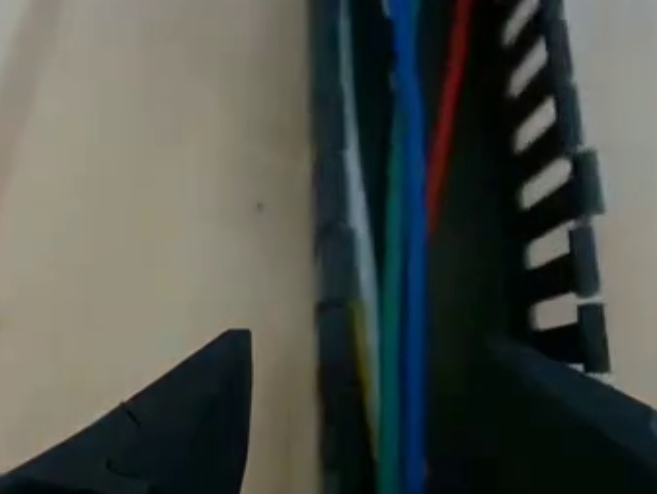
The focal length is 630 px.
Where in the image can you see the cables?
(412,188)

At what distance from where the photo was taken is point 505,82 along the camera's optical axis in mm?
173

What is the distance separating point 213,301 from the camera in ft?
0.53

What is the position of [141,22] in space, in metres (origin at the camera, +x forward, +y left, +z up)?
(0.177, 0.054, 0.064)

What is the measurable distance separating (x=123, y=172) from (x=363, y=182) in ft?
0.21

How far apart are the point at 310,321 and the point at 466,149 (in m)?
0.06

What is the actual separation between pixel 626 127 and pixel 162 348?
0.14 metres

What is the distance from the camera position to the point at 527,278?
0.16m

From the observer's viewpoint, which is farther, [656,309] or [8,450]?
[656,309]

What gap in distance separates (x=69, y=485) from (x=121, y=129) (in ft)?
0.43

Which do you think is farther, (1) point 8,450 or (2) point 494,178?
(2) point 494,178

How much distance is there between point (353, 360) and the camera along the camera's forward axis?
15.2 centimetres

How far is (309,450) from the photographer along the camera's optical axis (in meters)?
0.15

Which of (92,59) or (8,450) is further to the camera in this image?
(92,59)

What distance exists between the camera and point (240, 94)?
17.5 centimetres

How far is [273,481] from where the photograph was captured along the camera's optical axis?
0.495 feet

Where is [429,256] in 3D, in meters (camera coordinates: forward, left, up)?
(0.161, -0.025, -0.002)

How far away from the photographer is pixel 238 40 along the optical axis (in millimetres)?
179
